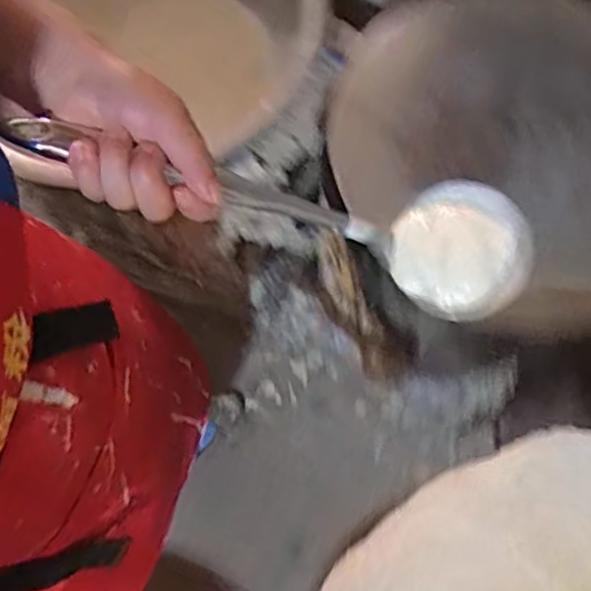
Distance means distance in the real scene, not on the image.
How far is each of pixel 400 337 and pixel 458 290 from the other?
330 millimetres

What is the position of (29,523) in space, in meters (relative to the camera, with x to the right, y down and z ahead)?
(-0.188, 0.161, 0.477)

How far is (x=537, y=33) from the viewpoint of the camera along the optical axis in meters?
0.791

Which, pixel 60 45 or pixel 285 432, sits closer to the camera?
pixel 60 45

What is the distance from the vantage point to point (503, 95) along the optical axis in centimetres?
68.8

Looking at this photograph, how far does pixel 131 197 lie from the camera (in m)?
0.377

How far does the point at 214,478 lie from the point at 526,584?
1121 mm

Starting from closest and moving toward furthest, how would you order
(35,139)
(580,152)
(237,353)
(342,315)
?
(35,139) → (580,152) → (342,315) → (237,353)

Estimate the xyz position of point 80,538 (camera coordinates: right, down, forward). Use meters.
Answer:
(-0.186, 0.209, 0.583)

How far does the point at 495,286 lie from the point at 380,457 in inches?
39.86

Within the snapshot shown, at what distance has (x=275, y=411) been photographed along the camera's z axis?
1.484m

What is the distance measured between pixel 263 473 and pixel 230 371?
0.776 ft

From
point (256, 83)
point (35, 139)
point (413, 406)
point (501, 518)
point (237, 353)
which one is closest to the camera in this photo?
point (35, 139)

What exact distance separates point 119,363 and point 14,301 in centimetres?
22.0

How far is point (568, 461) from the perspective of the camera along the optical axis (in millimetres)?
427

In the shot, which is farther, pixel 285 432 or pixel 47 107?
pixel 285 432

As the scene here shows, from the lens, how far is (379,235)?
0.470m

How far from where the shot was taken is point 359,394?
1.468m

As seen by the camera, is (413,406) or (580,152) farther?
(413,406)

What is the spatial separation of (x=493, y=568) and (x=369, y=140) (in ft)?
1.457

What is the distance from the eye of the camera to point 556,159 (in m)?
0.705

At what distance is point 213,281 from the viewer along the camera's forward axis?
1070mm

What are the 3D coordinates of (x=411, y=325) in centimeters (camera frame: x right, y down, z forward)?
(12.6, 3.2, 71.8)
